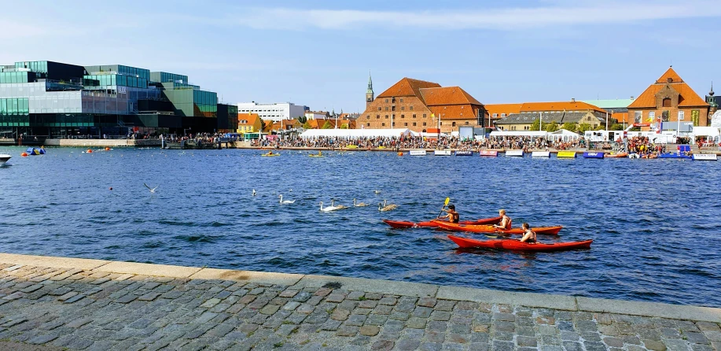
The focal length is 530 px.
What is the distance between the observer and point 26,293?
9.19 m

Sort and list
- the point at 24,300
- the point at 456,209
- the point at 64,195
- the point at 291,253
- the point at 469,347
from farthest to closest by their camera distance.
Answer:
the point at 64,195 → the point at 456,209 → the point at 291,253 → the point at 24,300 → the point at 469,347

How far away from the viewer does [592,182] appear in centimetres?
4500

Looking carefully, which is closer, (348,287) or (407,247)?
(348,287)

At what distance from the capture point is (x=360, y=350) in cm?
698

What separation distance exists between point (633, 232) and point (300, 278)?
64.3 ft

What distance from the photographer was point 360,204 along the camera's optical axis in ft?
104

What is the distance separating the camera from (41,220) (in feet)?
87.1

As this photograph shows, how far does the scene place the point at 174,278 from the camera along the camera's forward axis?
10.0 meters

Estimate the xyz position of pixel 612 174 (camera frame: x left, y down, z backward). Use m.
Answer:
(-24.81, -0.12, -52.53)

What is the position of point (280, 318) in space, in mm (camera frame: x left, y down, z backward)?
(1205, 2145, -8031)

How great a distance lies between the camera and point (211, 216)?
2781cm

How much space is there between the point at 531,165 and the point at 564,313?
59.0 meters

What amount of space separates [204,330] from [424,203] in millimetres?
26293

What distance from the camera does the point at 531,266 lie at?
18.1 meters

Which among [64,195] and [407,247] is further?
[64,195]

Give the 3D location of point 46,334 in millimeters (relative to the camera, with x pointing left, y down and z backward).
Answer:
(4381, 2223, -7461)

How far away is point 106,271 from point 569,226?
21564 mm

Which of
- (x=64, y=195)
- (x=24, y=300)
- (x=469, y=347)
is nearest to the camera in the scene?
(x=469, y=347)

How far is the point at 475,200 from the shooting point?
3488 centimetres

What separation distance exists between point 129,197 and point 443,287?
30.8 metres

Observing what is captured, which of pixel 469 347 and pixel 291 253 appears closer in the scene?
pixel 469 347

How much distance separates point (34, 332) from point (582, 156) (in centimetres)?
8162
